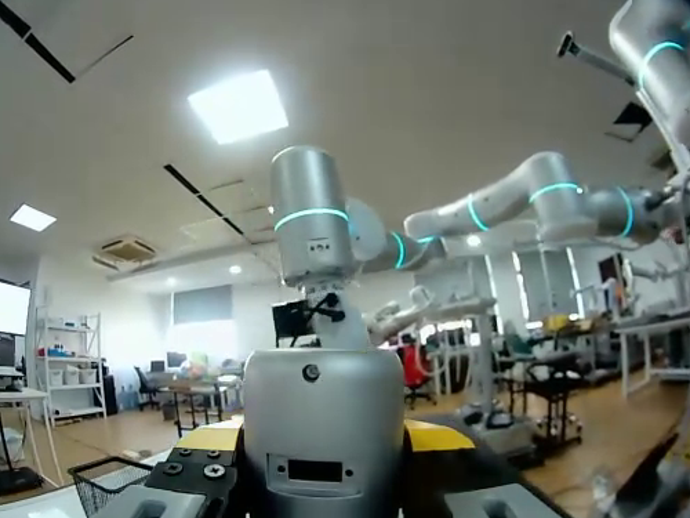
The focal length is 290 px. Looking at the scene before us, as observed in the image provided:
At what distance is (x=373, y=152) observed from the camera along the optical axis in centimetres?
258.9

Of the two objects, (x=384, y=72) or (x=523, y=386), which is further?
(x=523, y=386)

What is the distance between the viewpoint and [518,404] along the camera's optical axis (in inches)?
95.03

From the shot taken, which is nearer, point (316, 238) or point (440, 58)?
point (316, 238)

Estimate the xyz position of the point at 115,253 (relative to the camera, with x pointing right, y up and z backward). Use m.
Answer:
(-3.511, 0.216, -3.494)

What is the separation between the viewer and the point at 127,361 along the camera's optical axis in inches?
161.79

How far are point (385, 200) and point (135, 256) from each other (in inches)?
150.79

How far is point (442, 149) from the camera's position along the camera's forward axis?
8.455 feet

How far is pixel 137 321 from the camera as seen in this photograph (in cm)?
462.1

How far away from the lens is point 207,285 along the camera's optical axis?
5235 mm

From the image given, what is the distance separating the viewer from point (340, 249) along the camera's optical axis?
0.355m

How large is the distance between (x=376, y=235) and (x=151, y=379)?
5.704m

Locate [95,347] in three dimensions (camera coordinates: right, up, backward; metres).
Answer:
(-4.307, -1.363, -3.514)

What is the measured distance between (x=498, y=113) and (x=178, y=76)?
8.021ft

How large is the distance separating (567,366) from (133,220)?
4.596 m

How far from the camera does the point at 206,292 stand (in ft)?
17.011

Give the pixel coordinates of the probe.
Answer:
(326, 468)

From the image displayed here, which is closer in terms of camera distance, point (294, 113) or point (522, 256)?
point (294, 113)
